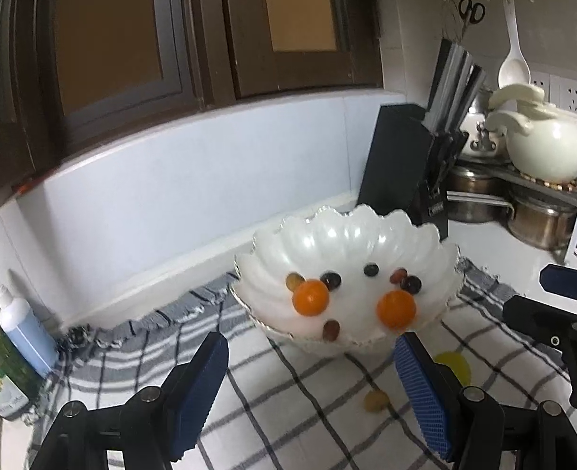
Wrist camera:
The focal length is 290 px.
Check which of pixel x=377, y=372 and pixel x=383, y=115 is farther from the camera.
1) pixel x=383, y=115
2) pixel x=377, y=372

1

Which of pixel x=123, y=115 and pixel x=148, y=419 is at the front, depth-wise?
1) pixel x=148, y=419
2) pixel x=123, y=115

1

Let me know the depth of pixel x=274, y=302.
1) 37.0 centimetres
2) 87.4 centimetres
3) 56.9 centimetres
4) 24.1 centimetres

1

